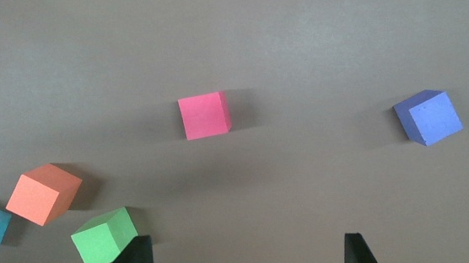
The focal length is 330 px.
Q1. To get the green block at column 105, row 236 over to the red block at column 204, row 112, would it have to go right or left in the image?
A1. right

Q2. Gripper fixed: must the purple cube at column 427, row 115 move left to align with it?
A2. Yes.

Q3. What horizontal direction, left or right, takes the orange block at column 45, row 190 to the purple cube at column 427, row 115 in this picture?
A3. right

